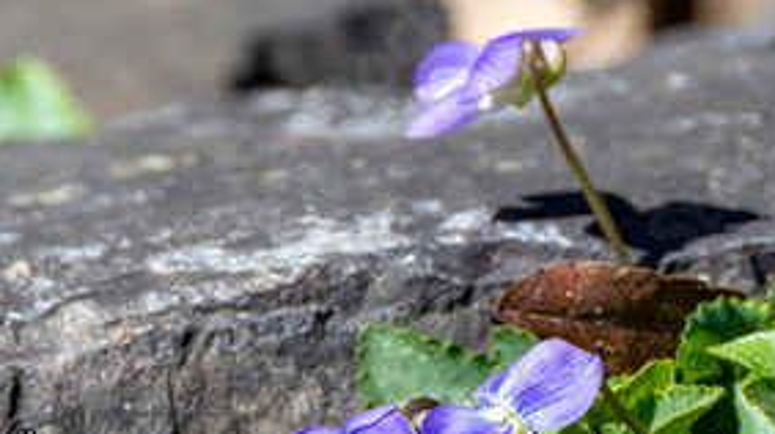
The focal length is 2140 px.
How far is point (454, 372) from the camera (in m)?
0.231
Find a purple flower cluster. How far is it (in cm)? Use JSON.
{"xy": [446, 429], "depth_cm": 20.5}
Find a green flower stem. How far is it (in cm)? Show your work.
Location: (573, 155)
Edge pixels: (526, 39), (625, 267)
Size in pixels = sqrt((625 - 526)^2 + (267 - 39)^2) = 249 px
True size: about 2.7 cm
Distance from the camera = focal length * true size / size in pixels = 2140 * 2.7 / 249 = 23.2 cm
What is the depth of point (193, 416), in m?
0.240
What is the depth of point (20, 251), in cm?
25.5
